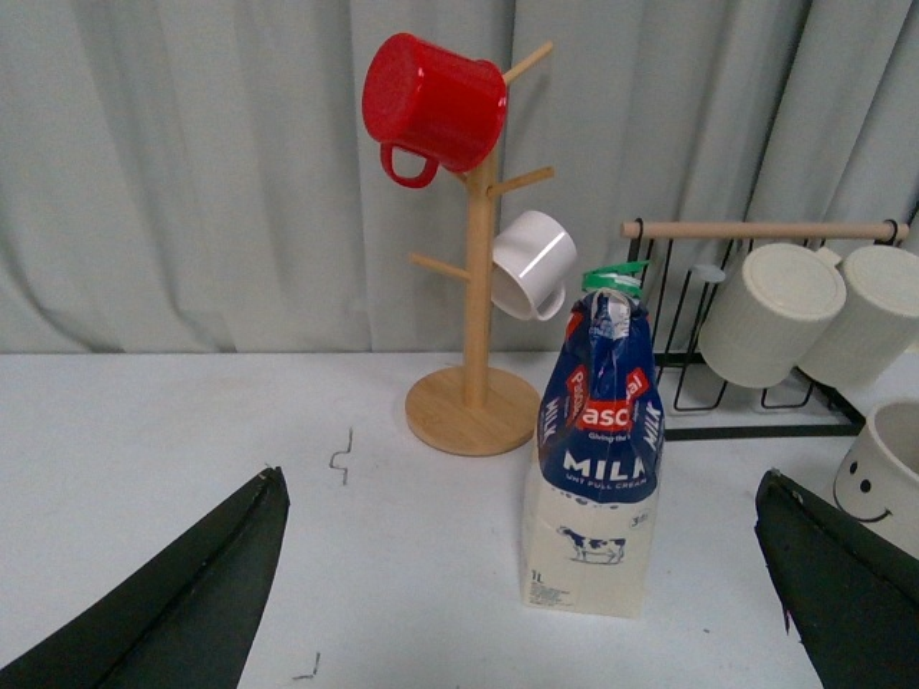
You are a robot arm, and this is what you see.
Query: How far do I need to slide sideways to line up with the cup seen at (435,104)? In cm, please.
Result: left: 2.3
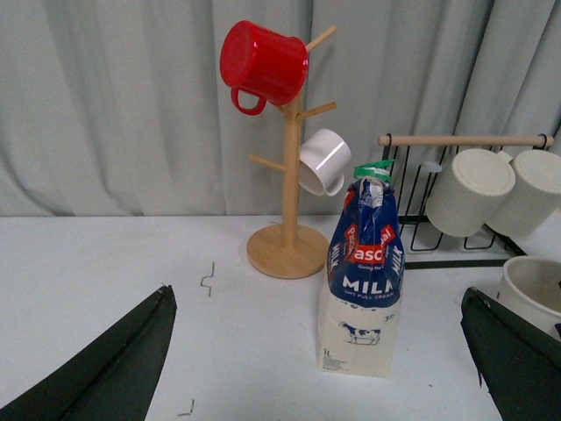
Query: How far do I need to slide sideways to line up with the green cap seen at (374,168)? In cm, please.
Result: right: 7.1
